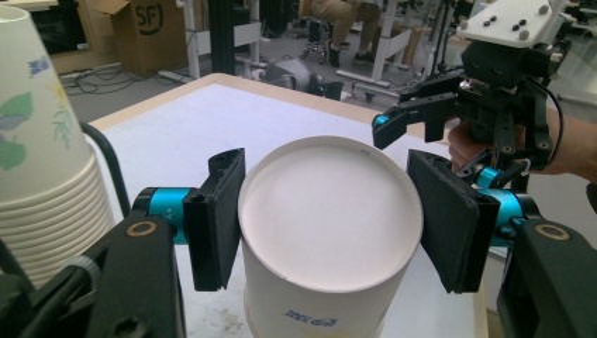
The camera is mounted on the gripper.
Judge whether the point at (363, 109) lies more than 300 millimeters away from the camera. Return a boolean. true
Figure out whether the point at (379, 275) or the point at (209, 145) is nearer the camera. the point at (379, 275)
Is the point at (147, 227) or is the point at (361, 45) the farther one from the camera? the point at (361, 45)
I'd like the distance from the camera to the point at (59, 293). 59 millimeters
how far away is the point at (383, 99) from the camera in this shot 2352 millimeters
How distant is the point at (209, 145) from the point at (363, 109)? 333 millimeters
